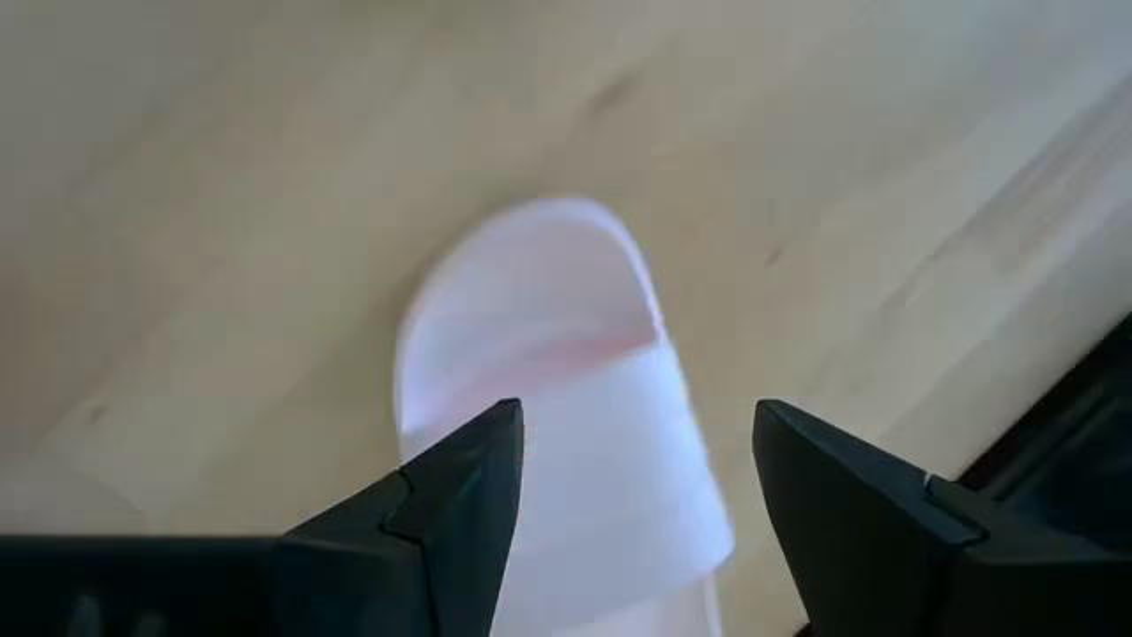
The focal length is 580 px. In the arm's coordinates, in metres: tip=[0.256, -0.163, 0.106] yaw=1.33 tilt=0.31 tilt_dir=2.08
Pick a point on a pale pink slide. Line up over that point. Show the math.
Pale pink slide: at (533, 326)
Going straight down, the gripper lands at: (532, 335)
Offset right in the picture ≈ 0.000 m
Offset up in the picture ≈ 0.003 m
Picture right, in the arm's axes = (cos(yaw), sin(yaw)) = (cos(1.33), sin(1.33)) = (0.238, 0.971)
Picture up, in the arm's axes = (-sin(yaw), cos(yaw)) = (-0.971, 0.238)
Move = offset right · picture right + offset up · picture up = 0.000 · (0.238, 0.971) + 0.003 · (-0.971, 0.238) = (-0.003, 0.001) m
Target = tip + move = (0.256, -0.163) + (-0.003, 0.001) = (0.253, -0.162) m
Length of the move = √((-0.003)² + 0.001²) = 0.003 m
Lined up to begin with (within 0.02 m)? 0.003 < 0.02, so yes
